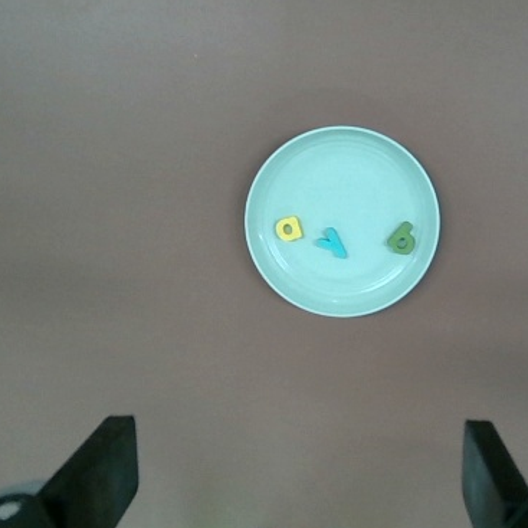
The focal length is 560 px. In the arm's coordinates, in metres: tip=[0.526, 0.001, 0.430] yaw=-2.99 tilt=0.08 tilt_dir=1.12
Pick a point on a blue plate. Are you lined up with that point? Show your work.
Blue plate: pixel (343, 212)
Going straight down, the gripper lands at: (344, 214)
Offset right in the picture ~ -0.001 m
Offset up in the picture ~ 0.002 m
Picture right, in the arm's axes = (cos(yaw), sin(yaw)) = (cos(-2.99), sin(-2.99)) = (-0.989, -0.151)
Picture up, in the arm's axes = (-sin(yaw), cos(yaw)) = (0.151, -0.989)
Move = offset right * picture right + offset up * picture up = -0.001 * (-0.989, -0.151) + 0.002 * (0.151, -0.989) = (0.001, -0.002) m
Goal = tip + move = (0.526, 0.001) + (0.001, -0.002) = (0.527, -0.001) m
Distance to move = sqrt(0.001**2 + (-0.002)**2) = 0.002 m
Lined up (within 0.02 m)? 0.002 < 0.02, so yes
